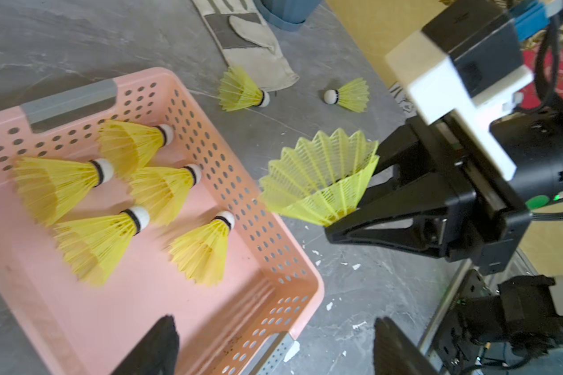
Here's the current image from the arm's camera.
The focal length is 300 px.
**If the camera were focused on the shuttlecock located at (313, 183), would switching to the glove mean focusing farther away?**
yes

**If depth keying removed only the more distant of the glove and the shuttlecock, would the shuttlecock stay in the picture?**
yes

